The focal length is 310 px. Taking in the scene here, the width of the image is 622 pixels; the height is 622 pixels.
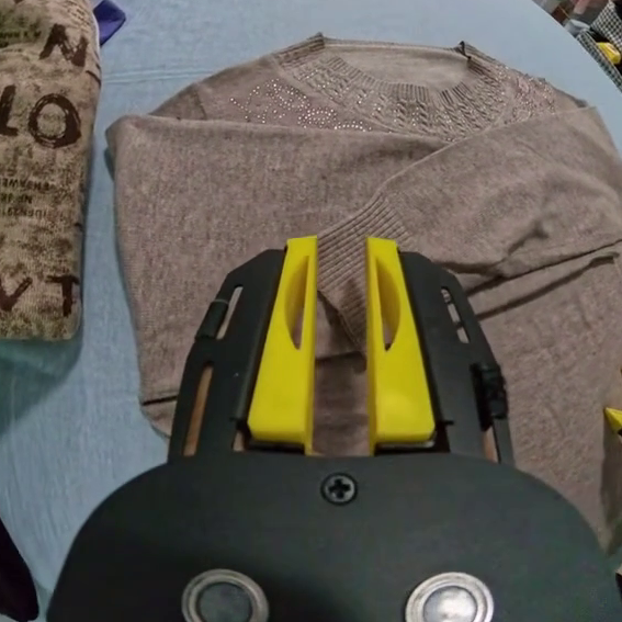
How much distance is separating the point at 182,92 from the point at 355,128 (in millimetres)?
154

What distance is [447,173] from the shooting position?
8.73 inches

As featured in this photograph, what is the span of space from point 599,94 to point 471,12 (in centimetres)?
26.7

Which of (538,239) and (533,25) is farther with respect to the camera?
(533,25)

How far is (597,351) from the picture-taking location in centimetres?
22.3

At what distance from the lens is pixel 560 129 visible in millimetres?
246

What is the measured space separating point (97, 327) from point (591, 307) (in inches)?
16.83

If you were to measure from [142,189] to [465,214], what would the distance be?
0.244 meters

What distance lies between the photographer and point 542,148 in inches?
9.36

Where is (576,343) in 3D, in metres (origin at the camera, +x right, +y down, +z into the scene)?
(0.241, 0.043, 0.222)

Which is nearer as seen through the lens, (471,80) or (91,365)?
(91,365)

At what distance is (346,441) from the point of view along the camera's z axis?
199 mm

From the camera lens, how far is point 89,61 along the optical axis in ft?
0.479

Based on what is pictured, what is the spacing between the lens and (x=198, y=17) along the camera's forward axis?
9.08 inches

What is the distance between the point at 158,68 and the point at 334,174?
0.214m

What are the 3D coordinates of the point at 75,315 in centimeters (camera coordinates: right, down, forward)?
(-15.5, 1.0, 17.4)

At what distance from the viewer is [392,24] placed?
0.249 m

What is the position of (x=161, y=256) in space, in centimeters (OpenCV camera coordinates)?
(-9.7, -3.2, 18.7)

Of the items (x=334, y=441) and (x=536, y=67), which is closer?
(x=334, y=441)

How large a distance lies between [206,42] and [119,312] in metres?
0.272

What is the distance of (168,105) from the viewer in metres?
0.209
